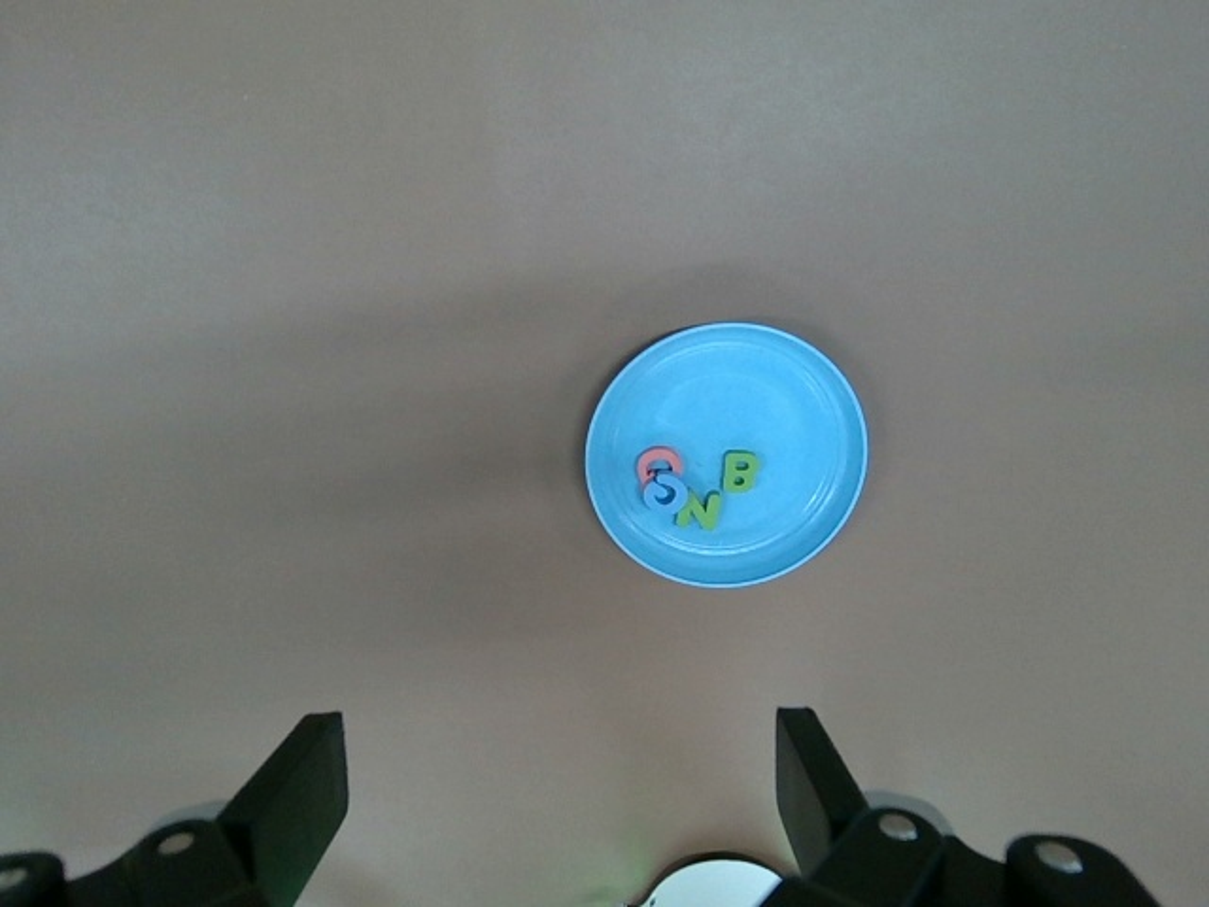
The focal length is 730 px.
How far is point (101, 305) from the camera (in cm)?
51.2
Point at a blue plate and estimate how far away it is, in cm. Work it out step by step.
Pixel: (728, 439)
Edge pixels: (586, 455), (866, 455)
Size in the image = 866 − 586 = 280 px
Actual size ≈ 19.6 cm
Depth = focal length × actual size ÷ size in the image = 730 × 19.6 ÷ 280 = 51.1 cm
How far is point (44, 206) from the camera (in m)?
0.491
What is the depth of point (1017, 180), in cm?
46.8
